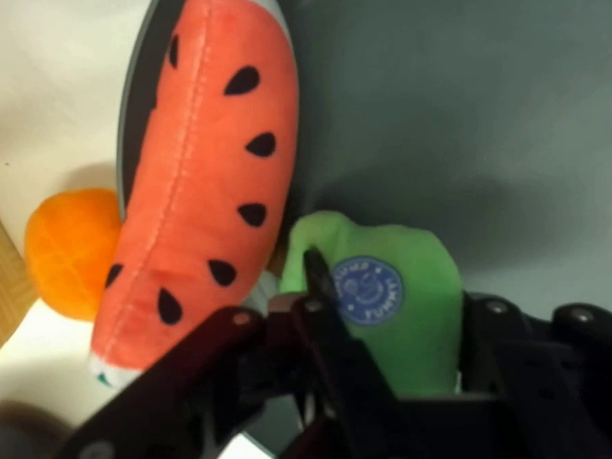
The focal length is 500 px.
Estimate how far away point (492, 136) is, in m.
0.176
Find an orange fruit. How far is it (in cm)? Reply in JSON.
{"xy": [71, 255], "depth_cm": 19.1}
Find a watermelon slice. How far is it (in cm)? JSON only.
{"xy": [215, 159], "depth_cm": 15.3}
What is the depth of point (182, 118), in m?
0.152
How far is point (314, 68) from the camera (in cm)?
17.8
